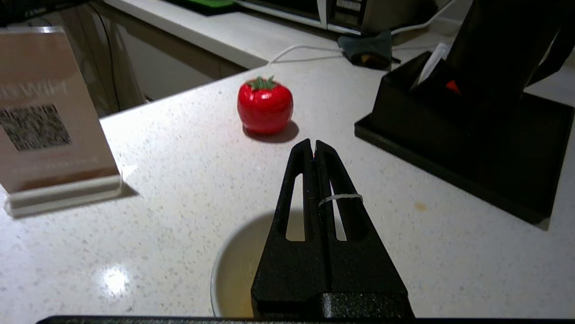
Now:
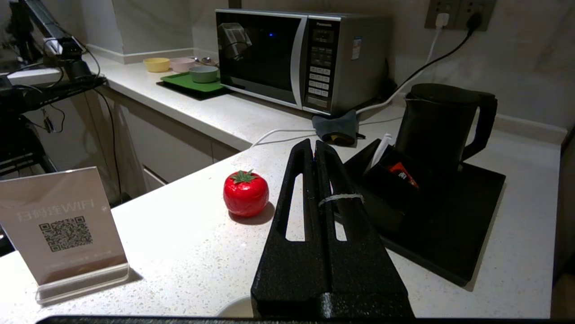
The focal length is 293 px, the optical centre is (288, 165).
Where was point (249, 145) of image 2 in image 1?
[265, 62]
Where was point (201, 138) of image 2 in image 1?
[208, 60]
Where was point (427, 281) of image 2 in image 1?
[490, 215]
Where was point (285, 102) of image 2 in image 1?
[307, 20]
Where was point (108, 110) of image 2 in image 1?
[105, 32]
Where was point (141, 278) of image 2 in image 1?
[136, 193]
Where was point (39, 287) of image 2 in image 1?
[10, 196]
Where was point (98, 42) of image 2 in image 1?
out of view
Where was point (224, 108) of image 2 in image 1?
[235, 25]
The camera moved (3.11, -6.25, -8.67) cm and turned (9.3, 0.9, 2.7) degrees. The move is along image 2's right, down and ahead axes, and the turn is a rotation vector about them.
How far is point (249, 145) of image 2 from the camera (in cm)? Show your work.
In image 1: (265, 62)
Lens distortion: small
Corrected for the turn = (265, 62) rotated by (-9.3, -0.9, -2.7) degrees = (258, 114)
Shift in y = 114 - 145 = -31 px
Pixels from centre = 114 - 165 = -51 px
Depth = (focal length × move down - pixels from centre × move ahead) / shift = (293 × (-6.25) - (-51) × (-8.67)) / (-31) = (-1831.25 - 442.17) / (-31) = -2273.42 / (-31) = 73.3 cm
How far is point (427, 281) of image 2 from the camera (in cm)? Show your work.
In image 1: (490, 215)
Lens distortion: small
Corrected for the turn = (490, 215) rotated by (-9.3, -0.9, -2.7) degrees = (494, 255)
Shift in x = 494 - 427 = 67 px
Pixels from centre = 494 - 288 = 206 px
Depth = (focal length × move right - pixels from centre × move ahead) / shift = (293 × 3.11 - 206 × (-8.67)) / 67 = (911.23 - (-1786.02)) / 67 = 2697.25 / 67 = 40.3 cm
